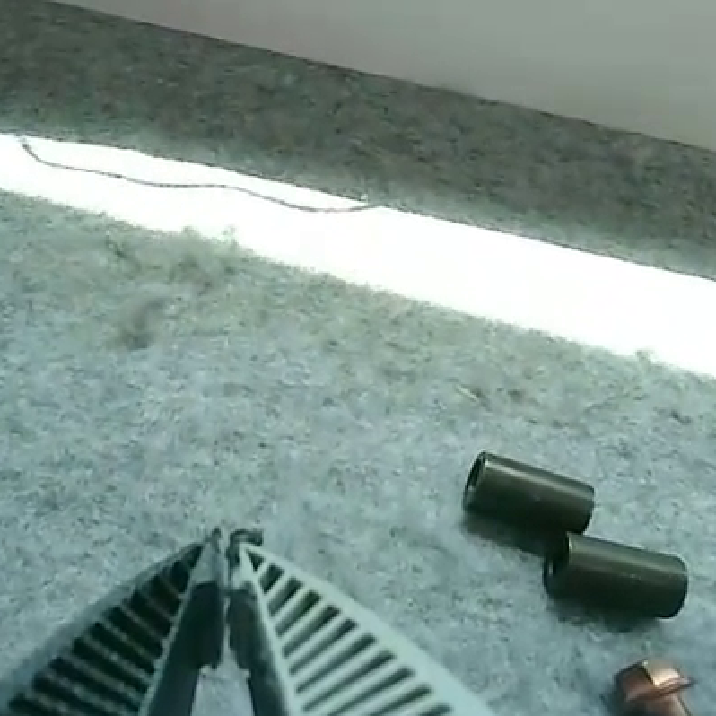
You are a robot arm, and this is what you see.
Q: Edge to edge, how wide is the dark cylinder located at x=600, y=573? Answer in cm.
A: 1.8 cm
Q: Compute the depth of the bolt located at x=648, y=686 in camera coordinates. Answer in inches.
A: 8.0 in
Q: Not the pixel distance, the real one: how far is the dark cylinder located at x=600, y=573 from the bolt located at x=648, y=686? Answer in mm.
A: 32 mm
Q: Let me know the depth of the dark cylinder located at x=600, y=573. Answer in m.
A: 0.224 m
